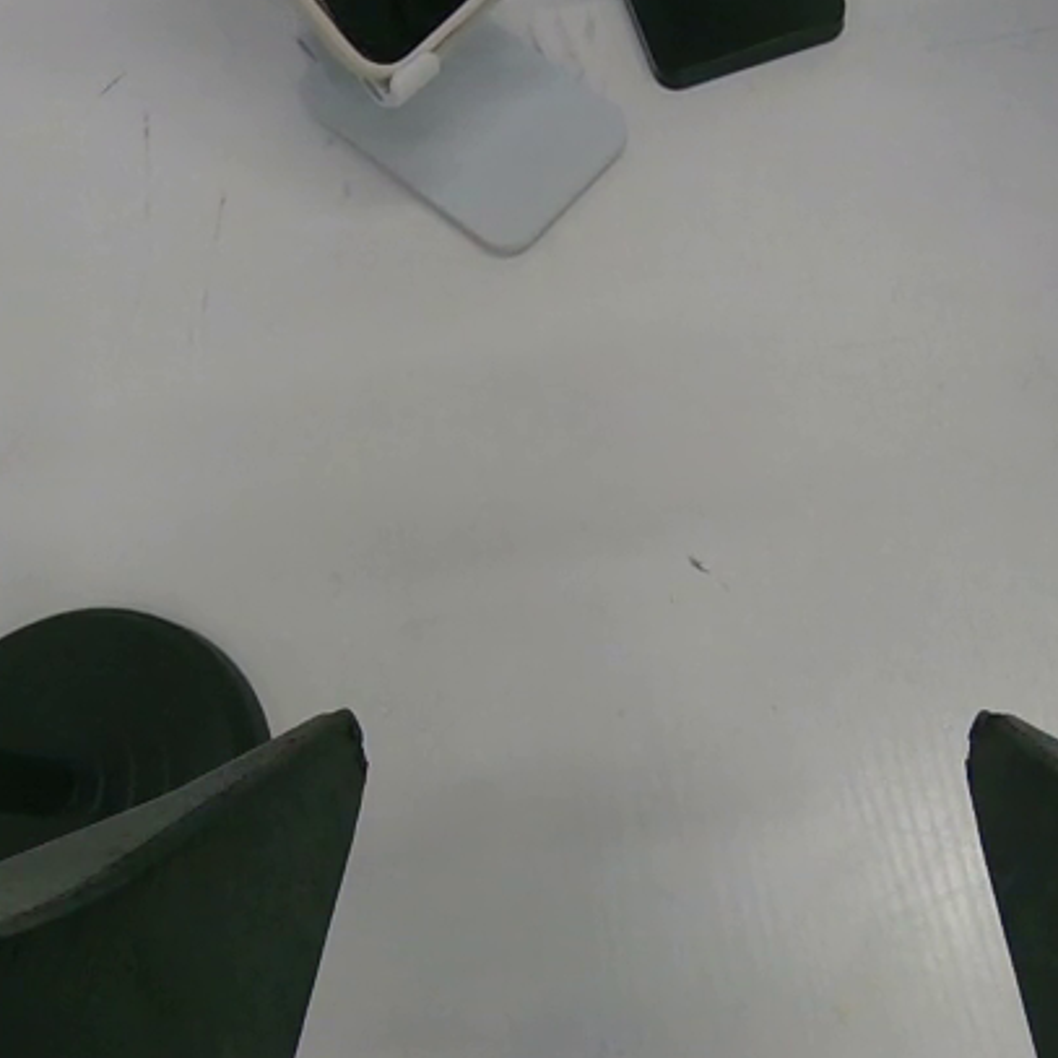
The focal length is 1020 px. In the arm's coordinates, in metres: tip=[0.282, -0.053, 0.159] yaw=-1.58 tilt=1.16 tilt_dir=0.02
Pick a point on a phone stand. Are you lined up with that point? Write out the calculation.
Phone stand: at (503, 141)
Going straight down, the gripper lands at: (709, 816)
Gap right in the picture ≈ -0.067 m
Gap up in the picture ≈ 0.227 m
Picture right, in the arm's axes = (cos(yaw), sin(yaw)) = (cos(-1.58), sin(-1.58)) = (-0.009, -1.000)
Picture up, in the arm's axes = (-sin(yaw), cos(yaw)) = (1.000, -0.009)
Move = gap right × picture right + gap up × picture up = -0.067 × (-0.009, -1.000) + 0.227 × (1.000, -0.009) = (0.228, 0.065) m
Goal = tip + move = (0.282, -0.053) + (0.228, 0.065) = (0.510, 0.012) m
Length of the move = √(0.228² + 0.065²) = 0.237 m
Lined up (within 0.02 m)? 0.237 ≥ 0.02, so no
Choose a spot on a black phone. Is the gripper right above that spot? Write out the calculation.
Black phone: at (370, 19)
Going straight down, the gripper lands at: (709, 816)
Gap right in the picture ≈ -0.087 m
Gap up in the picture ≈ 0.209 m
Picture right, in the arm's axes = (cos(yaw), sin(yaw)) = (cos(-1.58), sin(-1.58)) = (-0.009, -1.000)
Picture up, in the arm's axes = (-sin(yaw), cos(yaw)) = (1.000, -0.009)
Move = gap right × picture right + gap up × picture up = -0.087 × (-0.009, -1.000) + 0.209 × (1.000, -0.009) = (0.210, 0.085) m
Goal = tip + move = (0.282, -0.053) + (0.210, 0.085) = (0.492, 0.032) m
Length of the move = √(0.210² + 0.085²) = 0.227 m
Lined up (within 0.02 m)? 0.227 ≥ 0.02, so no
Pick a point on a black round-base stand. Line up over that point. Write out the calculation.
Black round-base stand: at (105, 708)
Going straight down, the gripper lands at: (709, 816)
Gap right in the picture ≈ -0.177 m
Gap up in the picture ≈ 0.031 m
Picture right, in the arm's axes = (cos(yaw), sin(yaw)) = (cos(-1.58), sin(-1.58)) = (-0.009, -1.000)
Picture up, in the arm's axes = (-sin(yaw), cos(yaw)) = (1.000, -0.009)
Move = gap right × picture right + gap up × picture up = -0.177 × (-0.009, -1.000) + 0.031 × (1.000, -0.009) = (0.033, 0.177) m
Goal = tip + move = (0.282, -0.053) + (0.033, 0.177) = (0.315, 0.124) m
Length of the move = √(0.033² + 0.177²) = 0.180 m
Already lined up (within 0.02 m)? 0.180 ≥ 0.02, so no
